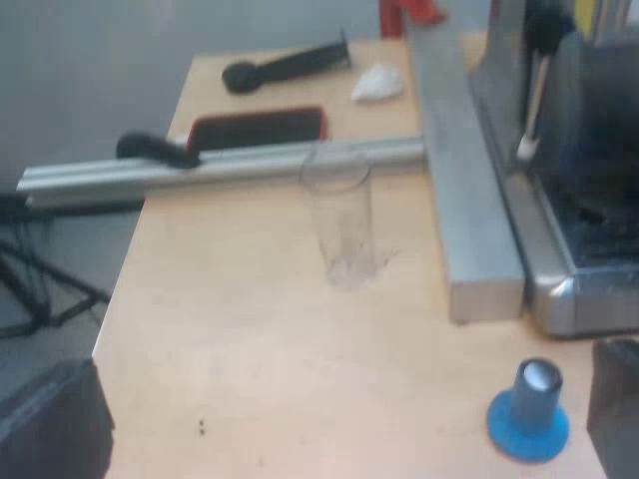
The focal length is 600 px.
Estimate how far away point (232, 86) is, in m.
0.723
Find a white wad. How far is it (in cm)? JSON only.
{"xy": [377, 84], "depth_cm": 67.1}
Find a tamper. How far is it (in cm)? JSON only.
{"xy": [529, 411], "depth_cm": 36.6}
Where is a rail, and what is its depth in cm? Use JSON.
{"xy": [221, 170], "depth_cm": 58.8}
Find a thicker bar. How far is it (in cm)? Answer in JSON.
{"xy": [469, 190], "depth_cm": 49.0}
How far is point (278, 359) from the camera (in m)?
0.459
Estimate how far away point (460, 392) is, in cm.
42.2
